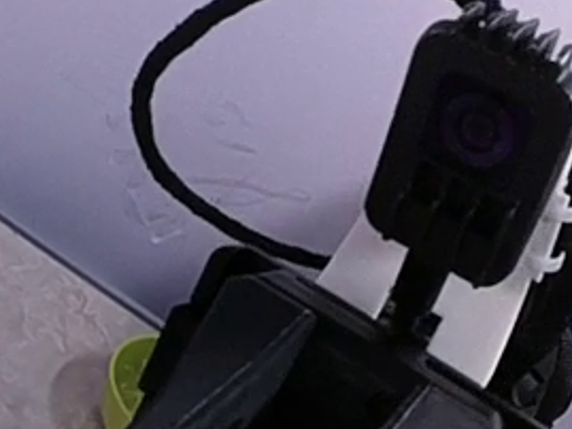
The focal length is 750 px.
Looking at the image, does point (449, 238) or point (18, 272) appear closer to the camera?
point (449, 238)

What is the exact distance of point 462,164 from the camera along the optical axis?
0.481 feet

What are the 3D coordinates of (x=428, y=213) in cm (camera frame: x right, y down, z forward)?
(2.9, 0.0, 15.2)

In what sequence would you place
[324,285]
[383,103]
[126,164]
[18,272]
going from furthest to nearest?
[126,164] → [383,103] → [18,272] → [324,285]

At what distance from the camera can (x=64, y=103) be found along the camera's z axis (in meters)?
0.669

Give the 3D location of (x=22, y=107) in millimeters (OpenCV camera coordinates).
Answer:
(-247, -105, 677)

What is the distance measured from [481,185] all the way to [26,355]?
0.452 meters

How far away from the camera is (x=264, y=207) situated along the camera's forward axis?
674mm

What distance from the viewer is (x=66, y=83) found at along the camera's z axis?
0.663 m

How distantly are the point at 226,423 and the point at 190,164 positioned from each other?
0.543 meters

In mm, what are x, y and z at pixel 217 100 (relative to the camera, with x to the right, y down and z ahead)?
(-58, -99, 646)

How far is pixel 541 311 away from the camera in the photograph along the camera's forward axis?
242 millimetres

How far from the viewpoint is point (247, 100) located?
2.108 feet

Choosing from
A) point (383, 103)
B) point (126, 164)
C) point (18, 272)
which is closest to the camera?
point (18, 272)

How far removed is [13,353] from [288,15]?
0.346 meters

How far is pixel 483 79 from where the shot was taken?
0.138m

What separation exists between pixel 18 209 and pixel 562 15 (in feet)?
1.758

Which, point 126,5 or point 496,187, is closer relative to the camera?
point 496,187

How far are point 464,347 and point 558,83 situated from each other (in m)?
0.075

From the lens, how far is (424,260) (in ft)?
0.515

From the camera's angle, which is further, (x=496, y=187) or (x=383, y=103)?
(x=383, y=103)

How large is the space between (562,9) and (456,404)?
1.658 ft

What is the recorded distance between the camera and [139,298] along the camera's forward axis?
2.389ft
